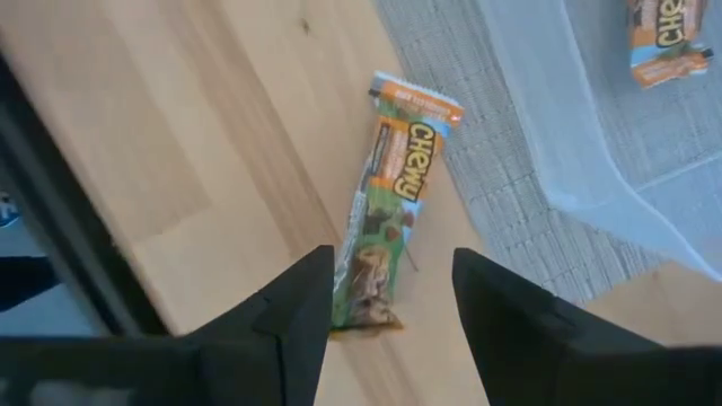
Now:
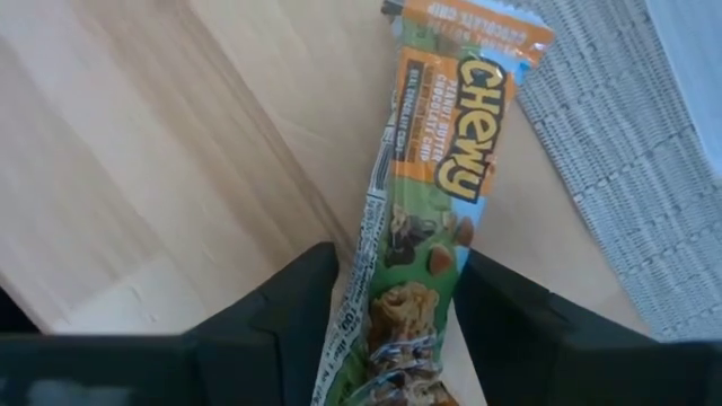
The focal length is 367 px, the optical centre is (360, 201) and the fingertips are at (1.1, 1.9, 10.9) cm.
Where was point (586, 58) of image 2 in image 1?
[478, 123]
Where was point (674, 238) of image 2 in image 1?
[523, 237]
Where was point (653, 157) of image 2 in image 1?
[514, 186]
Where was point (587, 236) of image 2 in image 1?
[472, 228]
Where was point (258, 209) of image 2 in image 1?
[278, 196]
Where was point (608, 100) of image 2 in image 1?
[489, 149]
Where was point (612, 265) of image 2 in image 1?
[486, 250]
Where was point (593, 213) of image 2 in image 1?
[476, 215]
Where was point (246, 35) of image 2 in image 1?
[286, 96]
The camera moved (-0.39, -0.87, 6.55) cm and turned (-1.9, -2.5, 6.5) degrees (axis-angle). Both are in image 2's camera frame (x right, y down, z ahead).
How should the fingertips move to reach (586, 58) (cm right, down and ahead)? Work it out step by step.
Match in image 1: (478, 123)
Lens distortion: small
Corrected for the turn = (478, 123) rotated by (1.9, 2.5, -6.5) degrees = (486, 95)
Parallax in x = 486 − 586 = -100 px
Pixels from centre = 486 − 360 = 126 px
Depth = (focal length × move right − pixels from centre × move ahead) / parallax = (367 × (-0.39) − 126 × 6.55) / (-100) = (-143.13 − 825.3) / (-100) = -968.43 / (-100) = 9.7 cm
Right of the camera = (x − centre x) × depth / focal length = (586 − 360) × 9.7 / 367 = 6.0 cm
Down from the camera = (y − centre y) × depth / focal length = (58 − 201) × 9.7 / 367 = -3.8 cm
Offset = (right, down, depth) − fingertips = (6.0, -3.8, 9.7) − (1.1, 1.9, 10.9) = (4.9, -5.7, -1.2) cm
Between the fingers? no
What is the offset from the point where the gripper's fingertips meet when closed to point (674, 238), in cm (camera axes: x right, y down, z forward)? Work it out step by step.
Match in image 1: (523, 237)
Lens distortion: small
Corrected for the turn = (523, 237) rotated by (1.9, 2.5, -6.5) degrees = (545, 205)
Parallax in x = 545 − 674 = -129 px
Pixels from centre = 545 − 360 = 185 px
Depth = (focal length × move right − pixels from centre × move ahead) / parallax = (367 × (-0.39) − 185 × 6.55) / (-129) = (-143.13 − 1211.75) / (-129) = -1354.88 / (-129) = 10.5 cm
Right of the camera = (x − centre x) × depth / focal length = (674 − 360) × 10.5 / 367 = 9.0 cm
Down from the camera = (y − centre y) × depth / focal length = (238 − 201) × 10.5 / 367 = 1.1 cm
Offset = (right, down, depth) − fingertips = (9.0, 1.1, 10.5) − (1.1, 1.9, 10.9) = (7.9, -0.8, -0.4) cm
Between the fingers? no
